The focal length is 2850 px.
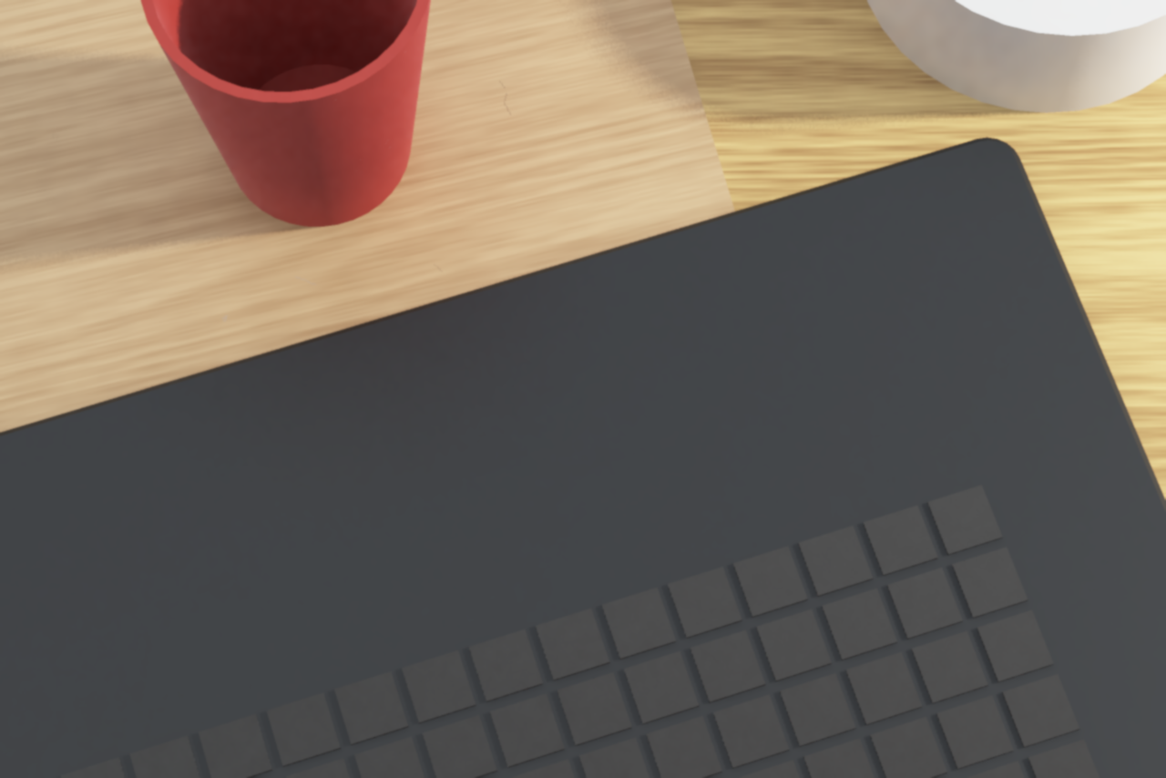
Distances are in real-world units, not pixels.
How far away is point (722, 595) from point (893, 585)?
4.7 centimetres

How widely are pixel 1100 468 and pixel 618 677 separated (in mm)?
147

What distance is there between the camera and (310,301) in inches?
32.49

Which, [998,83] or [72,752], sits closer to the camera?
[72,752]

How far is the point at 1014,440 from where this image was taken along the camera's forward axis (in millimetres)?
797

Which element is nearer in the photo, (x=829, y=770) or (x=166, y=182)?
(x=829, y=770)

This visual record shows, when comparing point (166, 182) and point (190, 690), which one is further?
point (166, 182)

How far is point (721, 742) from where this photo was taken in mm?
766

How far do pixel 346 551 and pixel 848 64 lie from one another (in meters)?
0.21

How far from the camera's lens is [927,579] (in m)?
0.78

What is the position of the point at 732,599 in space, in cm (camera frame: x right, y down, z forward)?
(4.1, 5.8, 77.9)

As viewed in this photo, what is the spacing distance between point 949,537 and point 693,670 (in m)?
0.08

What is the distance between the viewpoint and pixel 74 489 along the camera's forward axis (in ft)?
2.60

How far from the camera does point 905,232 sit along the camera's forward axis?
820 mm

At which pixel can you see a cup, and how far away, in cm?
(310, 132), 75.8 cm

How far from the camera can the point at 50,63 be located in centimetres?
85.3

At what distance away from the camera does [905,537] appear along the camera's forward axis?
0.79 meters

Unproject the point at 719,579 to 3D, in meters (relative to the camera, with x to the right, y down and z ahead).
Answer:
(0.037, 0.052, 0.781)
